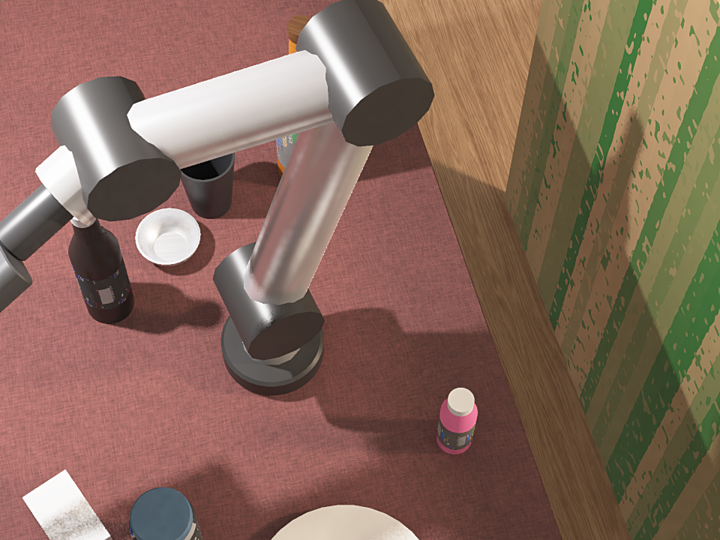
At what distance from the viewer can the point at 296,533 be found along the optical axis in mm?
1635

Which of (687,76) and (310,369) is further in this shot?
(687,76)

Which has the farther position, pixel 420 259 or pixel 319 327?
pixel 420 259

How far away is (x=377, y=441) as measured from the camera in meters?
1.71

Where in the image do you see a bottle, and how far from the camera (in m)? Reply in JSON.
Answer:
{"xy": [457, 421], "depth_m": 1.620}

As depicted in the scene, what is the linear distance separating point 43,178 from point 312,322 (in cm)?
39.4

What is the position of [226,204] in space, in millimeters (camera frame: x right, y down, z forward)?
(-172, -85, 1834)

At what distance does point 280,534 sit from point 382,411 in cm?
20.0

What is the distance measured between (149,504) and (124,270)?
31.5cm

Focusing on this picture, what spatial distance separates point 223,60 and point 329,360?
484mm

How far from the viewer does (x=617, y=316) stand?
7.777 feet

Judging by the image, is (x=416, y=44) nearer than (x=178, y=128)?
No

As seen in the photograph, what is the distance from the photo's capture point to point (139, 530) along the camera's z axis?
1519mm

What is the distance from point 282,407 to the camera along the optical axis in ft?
5.66

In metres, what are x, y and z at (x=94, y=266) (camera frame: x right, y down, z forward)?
(-0.310, -0.004, 1.650)

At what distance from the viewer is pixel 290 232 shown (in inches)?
58.41

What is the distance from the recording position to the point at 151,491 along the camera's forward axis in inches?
60.64

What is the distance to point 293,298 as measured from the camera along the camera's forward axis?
5.188ft
